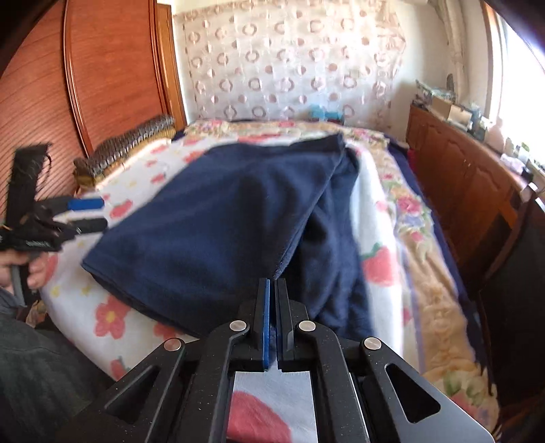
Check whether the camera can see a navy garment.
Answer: Yes
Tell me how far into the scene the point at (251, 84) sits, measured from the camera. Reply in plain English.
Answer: Estimated at 173.5 cm.
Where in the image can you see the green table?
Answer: No green table in view, so I can't say.
